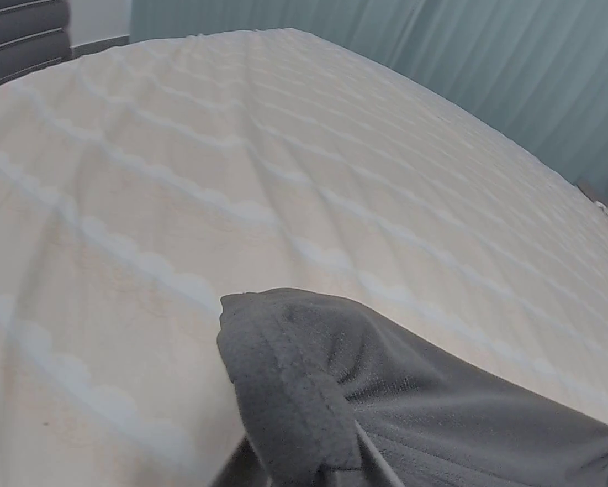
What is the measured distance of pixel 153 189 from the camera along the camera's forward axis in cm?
20.2

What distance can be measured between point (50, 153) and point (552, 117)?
1868 millimetres

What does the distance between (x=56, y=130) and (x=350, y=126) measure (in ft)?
1.204

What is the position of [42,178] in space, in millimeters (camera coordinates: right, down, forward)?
(-203, -51, 172)

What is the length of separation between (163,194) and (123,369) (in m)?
0.130

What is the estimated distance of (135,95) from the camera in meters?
0.285

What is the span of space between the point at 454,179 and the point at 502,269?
0.177 m

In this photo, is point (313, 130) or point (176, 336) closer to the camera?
point (176, 336)

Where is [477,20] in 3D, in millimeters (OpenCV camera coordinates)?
(805, -1042, 999)

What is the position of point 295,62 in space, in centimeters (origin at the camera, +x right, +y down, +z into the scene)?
(-1.9, -41.7, 59.6)

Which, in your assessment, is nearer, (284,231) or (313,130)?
(284,231)

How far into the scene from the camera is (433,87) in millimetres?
1272

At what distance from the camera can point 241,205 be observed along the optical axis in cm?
21.5

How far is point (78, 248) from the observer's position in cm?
14.9

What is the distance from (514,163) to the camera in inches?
27.63

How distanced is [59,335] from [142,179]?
0.437 feet

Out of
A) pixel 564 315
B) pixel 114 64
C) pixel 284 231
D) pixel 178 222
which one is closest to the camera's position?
pixel 178 222

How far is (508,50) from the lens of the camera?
1.029 m

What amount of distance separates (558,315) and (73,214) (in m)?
0.492

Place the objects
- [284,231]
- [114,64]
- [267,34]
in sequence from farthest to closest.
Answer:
[267,34], [114,64], [284,231]

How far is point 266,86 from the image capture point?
41.9cm

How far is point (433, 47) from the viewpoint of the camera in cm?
115.2

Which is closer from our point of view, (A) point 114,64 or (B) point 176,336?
(B) point 176,336
